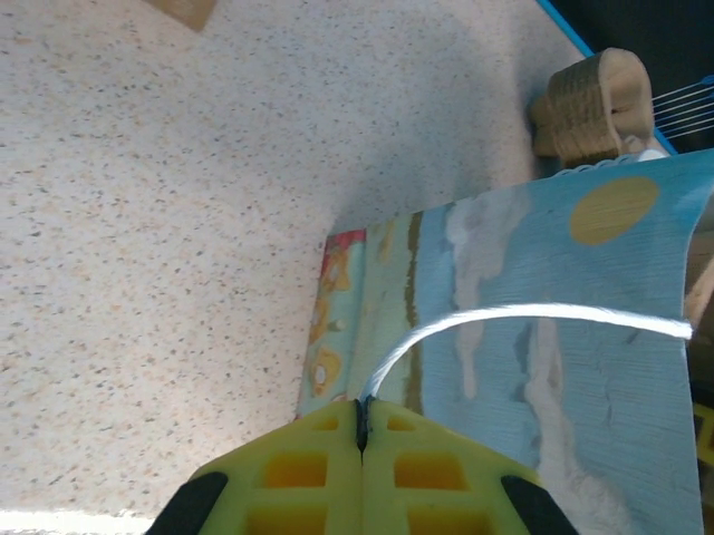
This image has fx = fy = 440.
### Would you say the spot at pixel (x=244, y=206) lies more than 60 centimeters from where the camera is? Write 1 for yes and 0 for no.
0

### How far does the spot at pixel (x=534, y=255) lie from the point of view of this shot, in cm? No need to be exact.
18 centimeters

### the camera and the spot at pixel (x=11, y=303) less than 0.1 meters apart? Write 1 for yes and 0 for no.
0

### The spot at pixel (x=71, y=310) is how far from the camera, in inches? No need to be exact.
10 inches

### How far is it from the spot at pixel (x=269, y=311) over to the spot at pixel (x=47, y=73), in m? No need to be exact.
0.20 meters

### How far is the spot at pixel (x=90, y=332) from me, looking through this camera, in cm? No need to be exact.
26 centimeters

